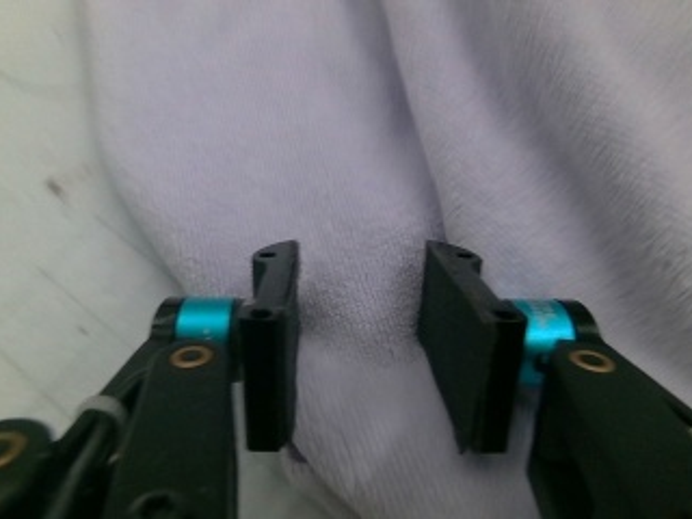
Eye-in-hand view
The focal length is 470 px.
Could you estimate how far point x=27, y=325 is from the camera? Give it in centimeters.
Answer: From the viewpoint of this photo, point x=27, y=325 is 12.4 centimeters away.
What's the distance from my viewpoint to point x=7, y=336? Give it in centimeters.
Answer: From where the picture was taken, point x=7, y=336 is about 12.2 centimeters away.
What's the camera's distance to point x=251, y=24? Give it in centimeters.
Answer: From where the picture was taken, point x=251, y=24 is about 17.7 centimeters away.
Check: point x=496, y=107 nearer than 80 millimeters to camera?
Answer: no
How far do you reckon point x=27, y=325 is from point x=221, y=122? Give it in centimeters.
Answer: Measured in 3D, the distance from point x=27, y=325 to point x=221, y=122 is 8.8 centimeters.
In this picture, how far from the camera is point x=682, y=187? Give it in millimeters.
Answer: In this image, the depth of point x=682, y=187 is roughly 115 millimeters.
